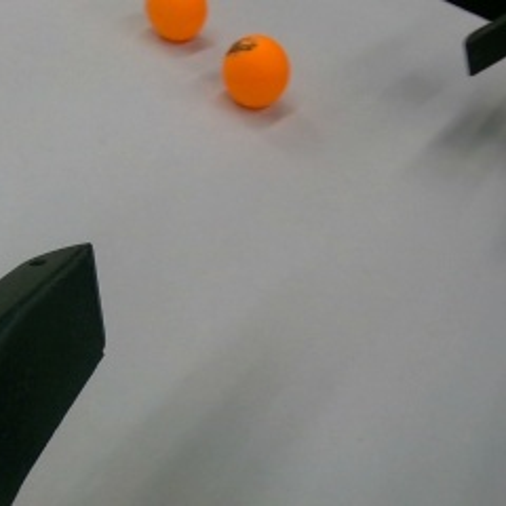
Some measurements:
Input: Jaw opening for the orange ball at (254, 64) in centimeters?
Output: ~3.9 cm
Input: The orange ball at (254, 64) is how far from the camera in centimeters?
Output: ~25.3 cm
